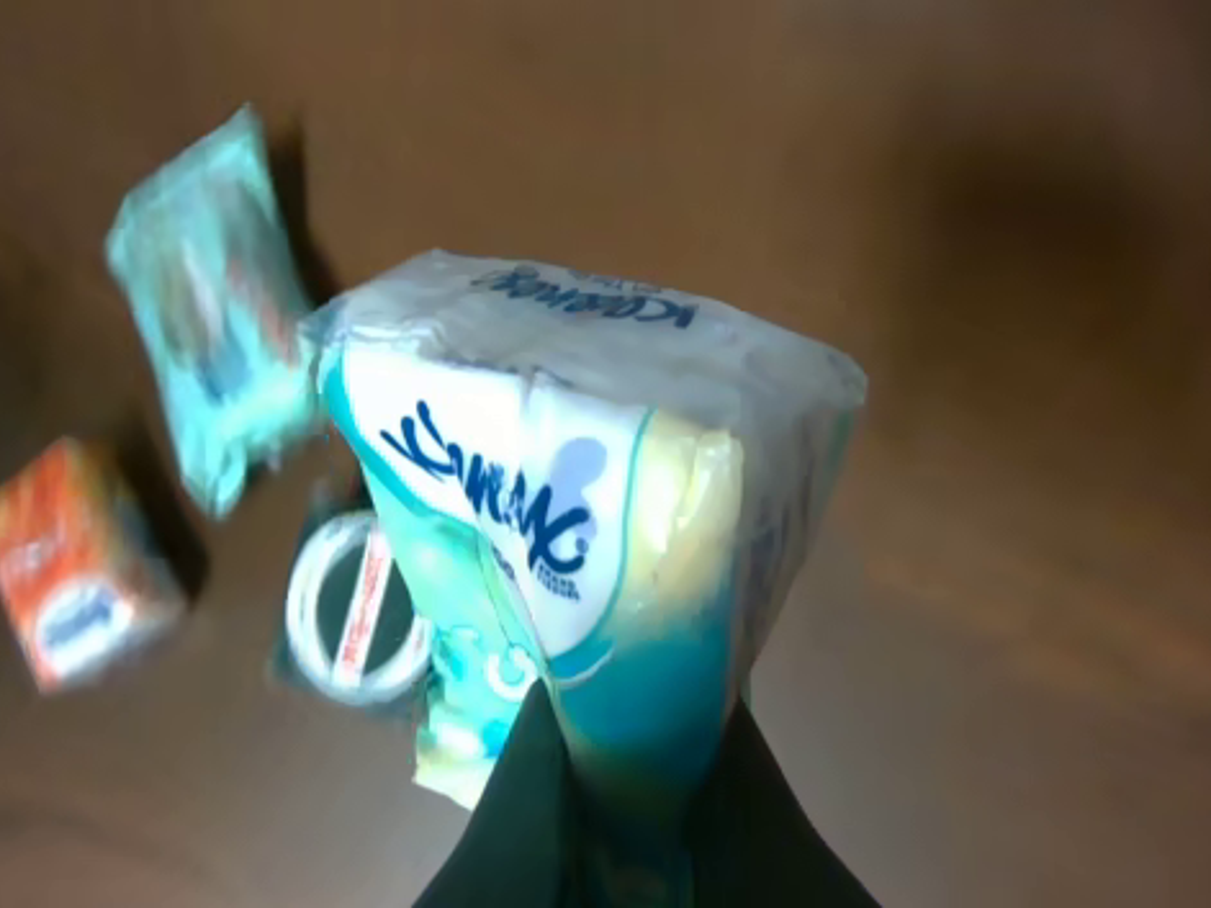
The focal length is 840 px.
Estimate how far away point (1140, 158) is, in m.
0.242
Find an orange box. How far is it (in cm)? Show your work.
Position in the image: (60, 533)
Opposite edges: (23, 471), (118, 657)
Size in the image = √((118 - 23)² + (657 - 471)²) = 209 px
Real size ≈ 7.5 cm
Distance = focal length · real size / size in the image = 840 · 7.5 / 209 = 30.1 cm
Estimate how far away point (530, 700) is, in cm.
8.5
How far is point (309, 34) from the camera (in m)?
0.326
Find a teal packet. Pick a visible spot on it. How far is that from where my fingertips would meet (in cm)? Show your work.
Where the fingertips would meet: pixel (607, 748), depth ≈ 9.5 cm
Teal packet: pixel (201, 266), depth ≈ 28.8 cm
Ahead = object depth - fingertip depth = 28.8 - 9.5 = 19.3 cm
Right of the fingertips ≈ -14.1 cm
Down from the fingertips ≈ -9.6 cm
Straight-line distance = √(ahead² + right² + down²) = √(19.3² + (-14.1)² + (-9.6)²) = 25.8 cm
